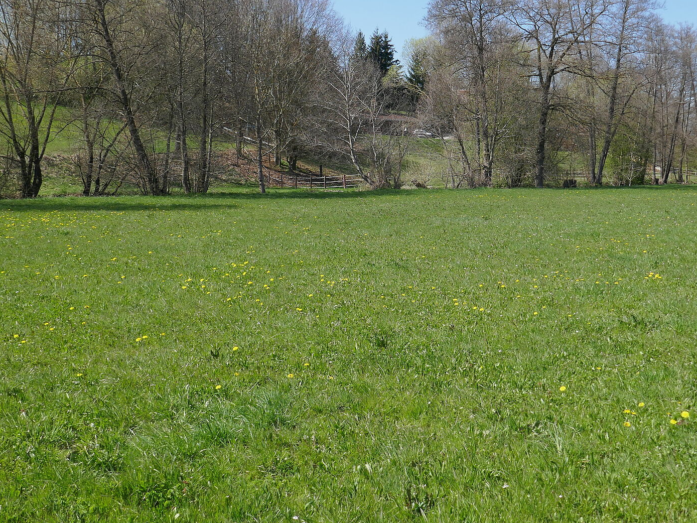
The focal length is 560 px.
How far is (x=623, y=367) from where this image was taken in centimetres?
638

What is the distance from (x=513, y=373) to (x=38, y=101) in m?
34.9

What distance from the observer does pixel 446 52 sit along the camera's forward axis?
40.9 m

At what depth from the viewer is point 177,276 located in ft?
40.5

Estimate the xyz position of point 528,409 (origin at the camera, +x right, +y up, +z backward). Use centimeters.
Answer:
(184, -148, -559)

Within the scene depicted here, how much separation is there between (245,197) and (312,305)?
24390mm

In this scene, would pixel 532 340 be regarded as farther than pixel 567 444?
Yes

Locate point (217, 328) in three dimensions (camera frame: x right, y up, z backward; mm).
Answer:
(-1869, -940, -8870)

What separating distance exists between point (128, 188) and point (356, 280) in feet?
95.2

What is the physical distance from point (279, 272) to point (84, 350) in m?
4.89

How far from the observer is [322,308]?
31.6ft

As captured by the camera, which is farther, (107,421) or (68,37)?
(68,37)

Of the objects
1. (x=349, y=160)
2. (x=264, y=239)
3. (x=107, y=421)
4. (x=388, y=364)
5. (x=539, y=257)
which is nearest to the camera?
(x=107, y=421)

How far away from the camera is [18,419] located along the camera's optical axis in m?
6.05

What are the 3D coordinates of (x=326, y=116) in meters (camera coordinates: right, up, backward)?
(-1.51, 11.54, -44.02)

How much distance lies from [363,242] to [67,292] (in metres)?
7.60

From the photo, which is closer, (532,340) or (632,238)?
(532,340)

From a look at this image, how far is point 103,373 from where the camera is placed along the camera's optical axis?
725 centimetres

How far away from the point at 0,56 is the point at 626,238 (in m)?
35.1

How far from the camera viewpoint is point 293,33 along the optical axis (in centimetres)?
4169

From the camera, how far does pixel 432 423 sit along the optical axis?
5.44 meters

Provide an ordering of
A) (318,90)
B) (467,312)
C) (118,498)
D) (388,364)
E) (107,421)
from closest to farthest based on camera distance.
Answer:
(118,498) → (107,421) → (388,364) → (467,312) → (318,90)

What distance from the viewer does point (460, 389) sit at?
6.16m
